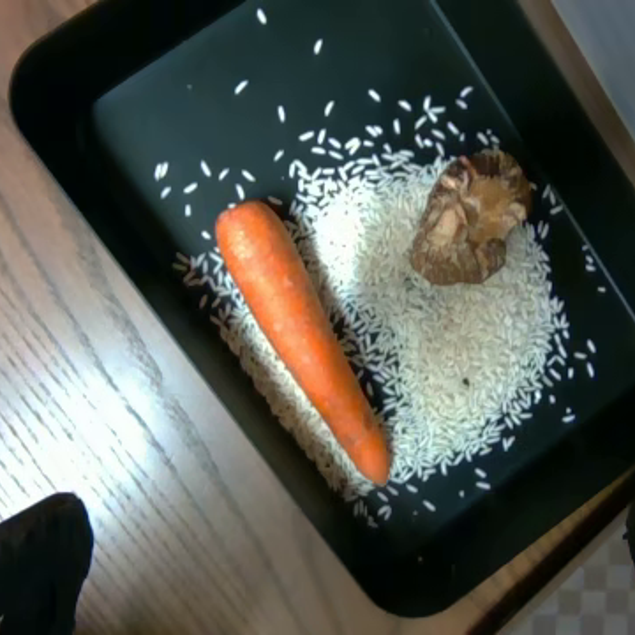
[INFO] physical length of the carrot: 13.2 cm.
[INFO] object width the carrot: 2.3 cm.
